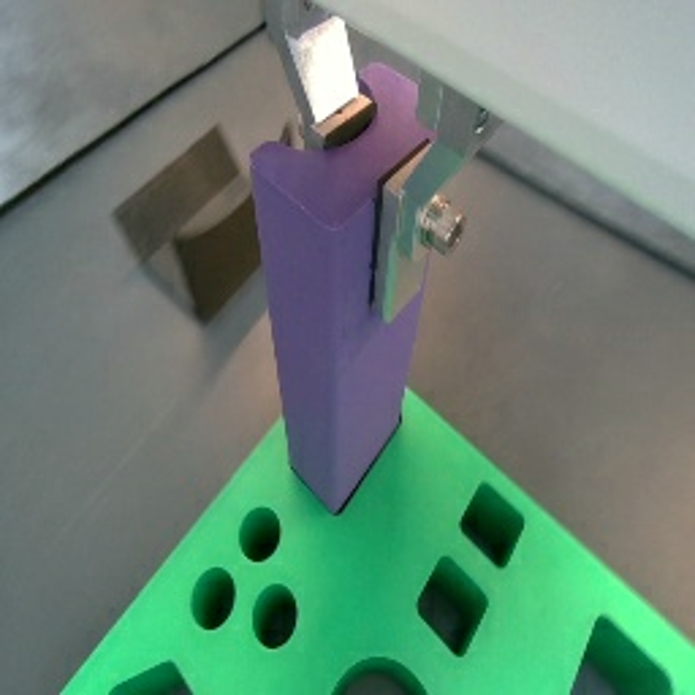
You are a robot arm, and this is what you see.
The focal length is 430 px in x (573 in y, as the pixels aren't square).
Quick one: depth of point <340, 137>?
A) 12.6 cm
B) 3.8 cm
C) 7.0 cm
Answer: A
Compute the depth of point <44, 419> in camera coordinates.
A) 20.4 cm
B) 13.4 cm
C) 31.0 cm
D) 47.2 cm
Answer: C
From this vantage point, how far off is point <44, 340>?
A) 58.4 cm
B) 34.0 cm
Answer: B
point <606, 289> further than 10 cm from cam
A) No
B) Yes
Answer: B
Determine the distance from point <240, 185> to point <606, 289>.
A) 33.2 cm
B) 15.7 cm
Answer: A
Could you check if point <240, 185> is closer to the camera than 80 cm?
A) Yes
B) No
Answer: A
